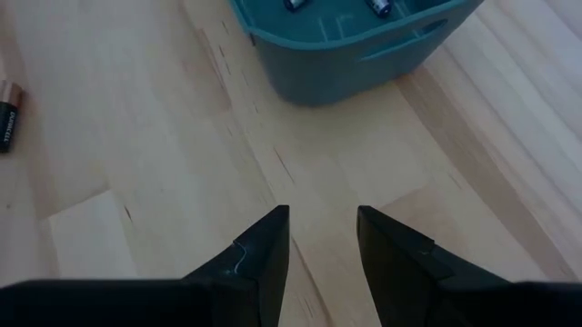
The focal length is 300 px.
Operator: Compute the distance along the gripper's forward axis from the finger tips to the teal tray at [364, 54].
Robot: 59 millimeters
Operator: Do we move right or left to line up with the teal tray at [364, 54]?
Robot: Right
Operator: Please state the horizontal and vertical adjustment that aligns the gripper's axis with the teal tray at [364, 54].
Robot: 24 millimeters to the right, then 55 millimeters up
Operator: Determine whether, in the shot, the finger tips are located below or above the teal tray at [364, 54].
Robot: Below
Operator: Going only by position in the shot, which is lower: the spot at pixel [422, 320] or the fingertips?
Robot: The spot at pixel [422, 320]
